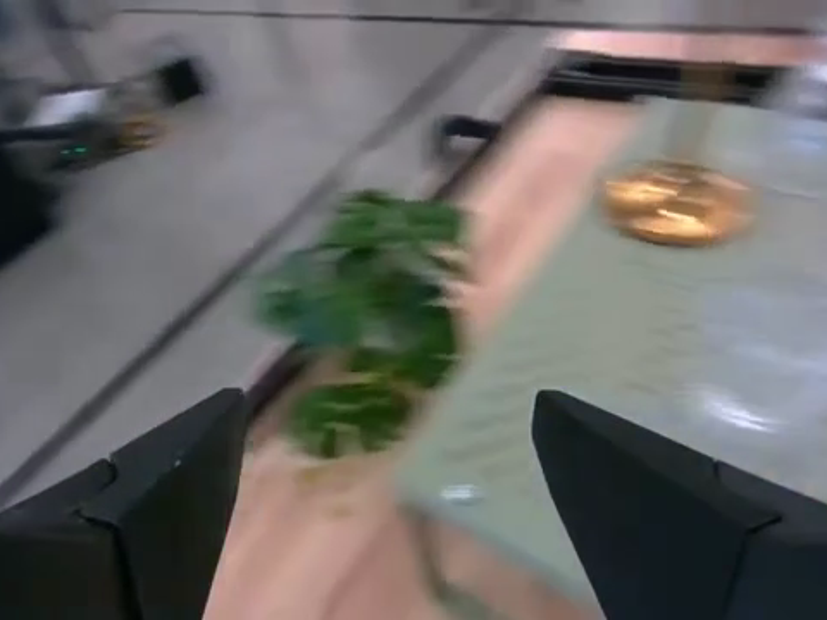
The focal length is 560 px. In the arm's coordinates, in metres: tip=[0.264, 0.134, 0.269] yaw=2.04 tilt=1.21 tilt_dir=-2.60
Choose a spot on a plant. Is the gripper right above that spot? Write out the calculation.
Plant: at (371, 319)
Going straight down, the gripper lands at: (434, 612)
Gap right in the picture ≈ -0.020 m
Gap up in the picture ≈ 0.209 m
Picture right, in the arm's axes = (cos(yaw), sin(yaw)) = (cos(2.04), sin(2.04)) = (-0.452, 0.892)
Picture up, in the arm's axes = (-sin(yaw), cos(yaw)) = (-0.892, -0.452)
Move = gap right × picture right + gap up × picture up = -0.020 × (-0.452, 0.892) + 0.209 × (-0.892, -0.452) = (-0.177, -0.112) m
Target = tip + move = (0.264, 0.134) + (-0.177, -0.112) = (0.087, 0.022) m
Distance to move = √((-0.177)² + (-0.112)²) = 0.209 m
Lined up (within 0.02 m)? 0.209 ≥ 0.02, so no
